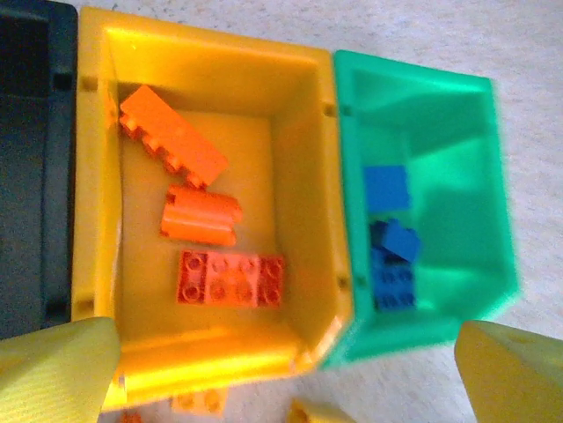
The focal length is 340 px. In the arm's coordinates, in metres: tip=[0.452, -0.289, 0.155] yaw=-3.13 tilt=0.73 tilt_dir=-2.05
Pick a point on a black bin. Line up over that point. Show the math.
Black bin: at (26, 176)
Where the gripper would land: (211, 298)
Gap right in the picture ≈ -0.103 m
Gap up in the picture ≈ 0.068 m
Picture right, in the arm's axes = (cos(yaw), sin(yaw)) = (cos(-3.13), sin(-3.13)) = (-1.000, -0.012)
Picture up, in the arm's axes = (-sin(yaw), cos(yaw)) = (0.012, -1.000)
Move = gap right * picture right + gap up * picture up = -0.103 * (-1.000, -0.012) + 0.068 * (0.012, -1.000) = (0.104, -0.067) m
Target = tip + move = (0.452, -0.289) + (0.104, -0.067) = (0.556, -0.356) m
Length of the move = sqrt(0.104^2 + (-0.067)^2) = 0.124 m
Lined up to begin with (within 0.02 m)? 0.124 >= 0.02, so no
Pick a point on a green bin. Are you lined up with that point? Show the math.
Green bin: at (457, 194)
Where the gripper would land: (211, 298)
Gap right in the picture ≈ 0.166 m
Gap up in the picture ≈ 0.069 m
Picture right, in the arm's axes = (cos(yaw), sin(yaw)) = (cos(-3.13), sin(-3.13)) = (-1.000, -0.012)
Picture up, in the arm's axes = (-sin(yaw), cos(yaw)) = (0.012, -1.000)
Move = gap right * picture right + gap up * picture up = 0.166 * (-1.000, -0.012) + 0.069 * (0.012, -1.000) = (-0.165, -0.071) m
Target = tip + move = (0.452, -0.289) + (-0.165, -0.071) = (0.287, -0.360) m
Length of the move = sqrt((-0.165)^2 + (-0.071)^2) = 0.180 m
Lined up (within 0.02 m)? 0.180 >= 0.02, so no
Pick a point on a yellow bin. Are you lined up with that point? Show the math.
Yellow bin: at (211, 62)
Where the gripper would land: (211, 298)
Gap right in the picture ≈ -0.013 m
Gap up in the picture ≈ 0.119 m
Picture right, in the arm's axes = (cos(yaw), sin(yaw)) = (cos(-3.13), sin(-3.13)) = (-1.000, -0.012)
Picture up, in the arm's axes = (-sin(yaw), cos(yaw)) = (0.012, -1.000)
Move = gap right * picture right + gap up * picture up = -0.013 * (-1.000, -0.012) + 0.119 * (0.012, -1.000) = (0.014, -0.119) m
Target = tip + move = (0.452, -0.289) + (0.014, -0.119) = (0.466, -0.408) m
Length of the move = sqrt(0.014^2 + (-0.119)^2) = 0.120 m
Lined up (within 0.02 m)? 0.120 >= 0.02, so no
